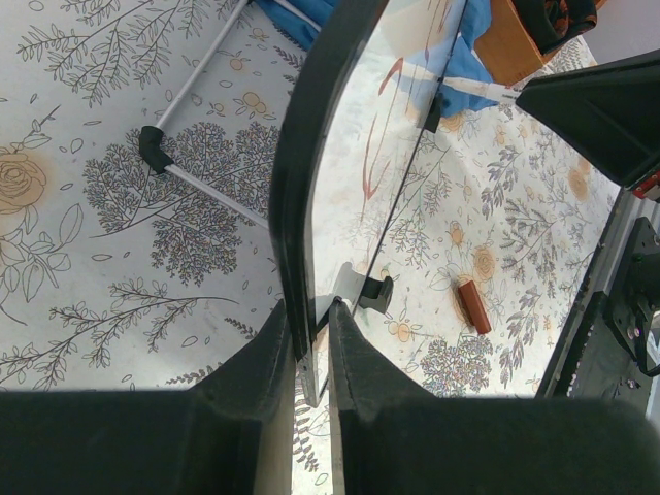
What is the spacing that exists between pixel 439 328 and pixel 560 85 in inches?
6.97

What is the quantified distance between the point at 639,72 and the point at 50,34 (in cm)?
30.8

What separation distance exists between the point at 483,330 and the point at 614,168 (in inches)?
5.74

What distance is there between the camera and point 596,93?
0.252m

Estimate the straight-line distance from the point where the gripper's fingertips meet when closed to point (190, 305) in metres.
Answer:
0.104

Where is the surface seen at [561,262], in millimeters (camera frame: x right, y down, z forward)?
(234, 15, 451)

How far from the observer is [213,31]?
0.275 meters

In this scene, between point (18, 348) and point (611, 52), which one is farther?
point (611, 52)

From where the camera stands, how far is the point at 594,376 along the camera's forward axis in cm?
42.9

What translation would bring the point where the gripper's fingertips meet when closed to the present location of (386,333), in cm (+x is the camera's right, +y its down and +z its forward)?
(4.3, 3.7, 14.9)

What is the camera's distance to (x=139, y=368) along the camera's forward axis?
0.678 feet

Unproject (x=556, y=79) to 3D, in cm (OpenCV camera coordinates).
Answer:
(13.7, -10.1, 27.0)

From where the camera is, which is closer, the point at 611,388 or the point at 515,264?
the point at 515,264

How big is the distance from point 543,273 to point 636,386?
0.574 ft

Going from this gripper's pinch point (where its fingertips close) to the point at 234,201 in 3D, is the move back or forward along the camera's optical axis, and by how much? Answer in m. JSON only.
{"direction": "forward", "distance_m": 0.105}

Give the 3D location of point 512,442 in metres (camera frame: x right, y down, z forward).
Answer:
(0.013, 0.014, 0.032)

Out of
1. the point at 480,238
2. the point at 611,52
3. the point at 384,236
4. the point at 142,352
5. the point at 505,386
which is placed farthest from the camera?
the point at 611,52

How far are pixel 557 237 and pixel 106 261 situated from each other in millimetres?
421

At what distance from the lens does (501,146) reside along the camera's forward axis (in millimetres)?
436

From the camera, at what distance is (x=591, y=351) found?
436mm

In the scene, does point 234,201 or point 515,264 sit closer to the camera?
point 234,201

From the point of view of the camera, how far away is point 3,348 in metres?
0.179

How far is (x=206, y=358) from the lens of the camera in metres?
0.226

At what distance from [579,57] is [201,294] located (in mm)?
615

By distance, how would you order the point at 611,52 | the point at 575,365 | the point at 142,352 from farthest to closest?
1. the point at 611,52
2. the point at 575,365
3. the point at 142,352

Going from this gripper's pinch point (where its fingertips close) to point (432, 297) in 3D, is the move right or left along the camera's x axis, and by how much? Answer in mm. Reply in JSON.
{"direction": "right", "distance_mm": 82}

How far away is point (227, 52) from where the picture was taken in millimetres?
277
